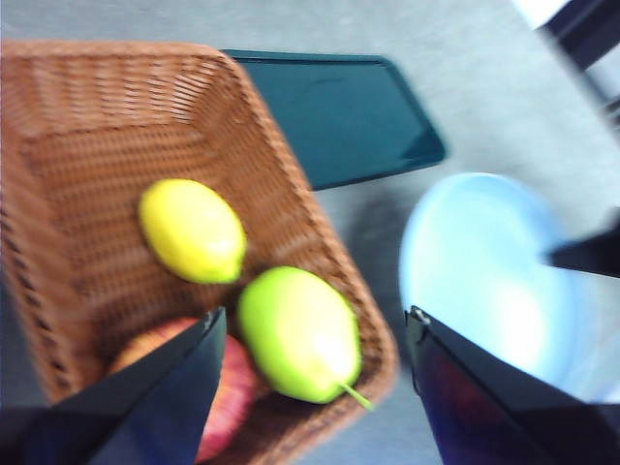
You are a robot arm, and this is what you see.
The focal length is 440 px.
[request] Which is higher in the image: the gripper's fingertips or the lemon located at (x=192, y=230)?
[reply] The lemon located at (x=192, y=230).
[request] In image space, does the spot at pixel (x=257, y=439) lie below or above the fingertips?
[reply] Below.
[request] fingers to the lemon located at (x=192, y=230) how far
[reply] Roughly 16.7 centimeters.
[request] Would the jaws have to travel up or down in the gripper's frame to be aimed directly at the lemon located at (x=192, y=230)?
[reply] Down.
